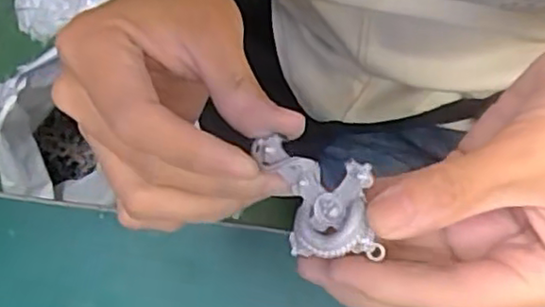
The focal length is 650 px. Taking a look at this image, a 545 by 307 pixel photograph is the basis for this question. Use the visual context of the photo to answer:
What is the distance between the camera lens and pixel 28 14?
90.8 centimetres

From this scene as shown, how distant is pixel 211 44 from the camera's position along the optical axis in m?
0.23

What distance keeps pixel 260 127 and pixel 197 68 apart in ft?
0.11

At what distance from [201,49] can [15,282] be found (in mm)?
244

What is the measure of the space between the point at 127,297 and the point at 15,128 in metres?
0.51

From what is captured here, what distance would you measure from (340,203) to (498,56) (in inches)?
8.99

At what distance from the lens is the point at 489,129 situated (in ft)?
0.76

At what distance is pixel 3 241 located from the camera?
0.40 meters

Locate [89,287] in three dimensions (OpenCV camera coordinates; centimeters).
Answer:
(-10.4, 7.5, 39.6)

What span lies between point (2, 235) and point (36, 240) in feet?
0.07

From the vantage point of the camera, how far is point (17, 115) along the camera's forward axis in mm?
832

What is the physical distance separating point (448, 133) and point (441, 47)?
10.4cm

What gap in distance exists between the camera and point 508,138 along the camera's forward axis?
19.4cm

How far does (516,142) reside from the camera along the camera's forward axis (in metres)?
0.19

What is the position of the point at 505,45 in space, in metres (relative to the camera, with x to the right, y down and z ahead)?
(0.140, -0.064, 0.377)

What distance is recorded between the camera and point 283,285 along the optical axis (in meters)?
0.39

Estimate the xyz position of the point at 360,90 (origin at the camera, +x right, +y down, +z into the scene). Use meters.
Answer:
(0.064, -0.046, 0.463)

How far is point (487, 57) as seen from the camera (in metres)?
0.39
